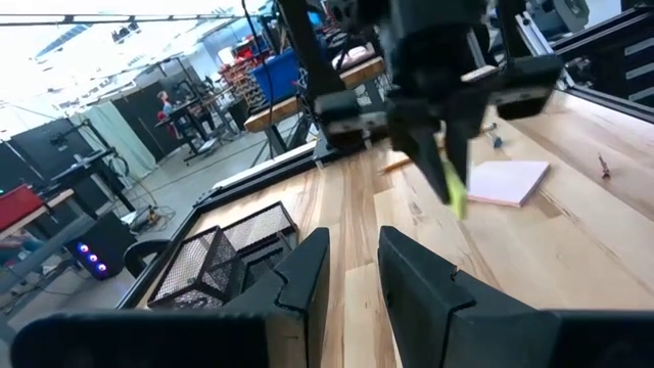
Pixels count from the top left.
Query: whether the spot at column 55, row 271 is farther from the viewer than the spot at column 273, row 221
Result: yes
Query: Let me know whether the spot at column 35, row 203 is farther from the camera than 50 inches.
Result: yes
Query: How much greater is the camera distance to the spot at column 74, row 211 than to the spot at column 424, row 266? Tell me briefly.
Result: Something like 130.9 inches.
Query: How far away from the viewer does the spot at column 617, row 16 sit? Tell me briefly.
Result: 23.2 inches or so.
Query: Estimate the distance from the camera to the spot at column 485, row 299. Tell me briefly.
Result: 2.5 inches, roughly.
